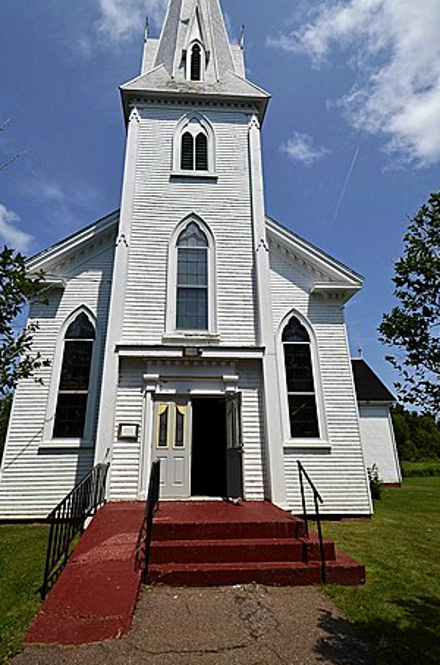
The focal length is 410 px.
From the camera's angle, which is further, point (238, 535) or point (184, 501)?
point (184, 501)

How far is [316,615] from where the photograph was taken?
5164 mm

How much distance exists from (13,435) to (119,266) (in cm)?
520

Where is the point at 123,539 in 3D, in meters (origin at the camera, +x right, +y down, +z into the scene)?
(-1.58, 3.36, 6.90)

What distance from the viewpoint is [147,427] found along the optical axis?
10.3 metres

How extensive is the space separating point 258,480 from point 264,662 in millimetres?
6173

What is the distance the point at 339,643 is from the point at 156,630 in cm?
195

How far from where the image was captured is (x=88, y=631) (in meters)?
4.56

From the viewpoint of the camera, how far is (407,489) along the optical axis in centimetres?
2268

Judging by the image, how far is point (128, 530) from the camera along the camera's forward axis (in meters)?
7.34

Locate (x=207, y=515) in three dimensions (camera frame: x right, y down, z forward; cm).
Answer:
(-23, 326, 758)

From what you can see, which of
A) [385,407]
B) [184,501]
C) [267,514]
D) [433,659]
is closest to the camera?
[433,659]

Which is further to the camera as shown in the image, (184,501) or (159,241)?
(159,241)

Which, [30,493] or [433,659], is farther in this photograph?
[30,493]

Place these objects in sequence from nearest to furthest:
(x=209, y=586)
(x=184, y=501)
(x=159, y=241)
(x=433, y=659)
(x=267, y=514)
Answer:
(x=433, y=659) < (x=209, y=586) < (x=267, y=514) < (x=184, y=501) < (x=159, y=241)

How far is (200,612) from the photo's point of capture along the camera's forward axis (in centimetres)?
516

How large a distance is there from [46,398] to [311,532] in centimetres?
731

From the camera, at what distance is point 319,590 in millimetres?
5945

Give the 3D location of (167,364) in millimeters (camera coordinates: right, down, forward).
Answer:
(-1366, 811, 10779)

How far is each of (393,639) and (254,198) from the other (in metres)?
11.3

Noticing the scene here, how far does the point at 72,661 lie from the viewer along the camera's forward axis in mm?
4068

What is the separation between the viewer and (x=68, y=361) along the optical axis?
1151 cm

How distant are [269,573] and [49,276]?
31.4ft
